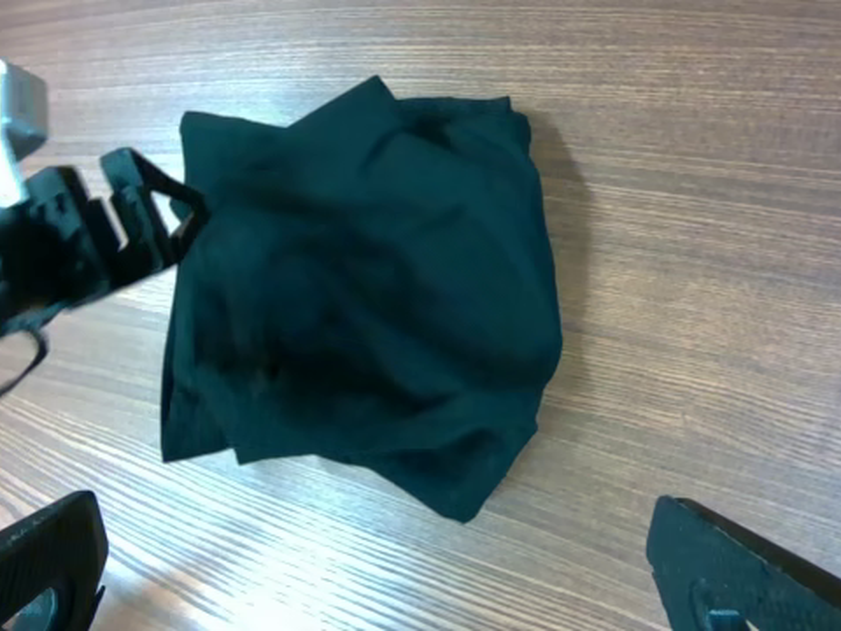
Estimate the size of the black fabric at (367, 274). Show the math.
Real span: about 25.1 cm
Edges: (355, 463), (381, 83)
Apparent span = sqrt((381 - 355)^2 + (463 - 83)^2) = 381 px
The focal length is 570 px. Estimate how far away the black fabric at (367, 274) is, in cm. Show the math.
Depth = focal length * real span / apparent span = 570 * 25.1 / 381 = 37.6 cm
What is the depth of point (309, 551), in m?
0.447
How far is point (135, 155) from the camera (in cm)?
29.8
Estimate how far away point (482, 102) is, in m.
0.381
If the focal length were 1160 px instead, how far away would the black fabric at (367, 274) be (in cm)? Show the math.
Depth = focal length * real span / apparent span = 1160 * 25.1 / 381 = 76.4 cm
